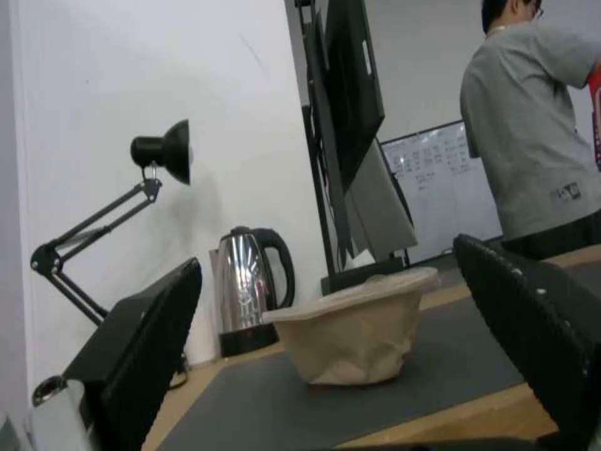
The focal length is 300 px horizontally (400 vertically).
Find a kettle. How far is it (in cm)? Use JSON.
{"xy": [245, 287], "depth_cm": 72.8}
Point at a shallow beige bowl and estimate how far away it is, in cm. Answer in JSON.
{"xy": [351, 337], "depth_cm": 26.9}
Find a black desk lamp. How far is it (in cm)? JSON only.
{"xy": [168, 152], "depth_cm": 69.6}
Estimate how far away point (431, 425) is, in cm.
19.5
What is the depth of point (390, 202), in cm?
184.3
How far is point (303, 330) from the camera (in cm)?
29.6
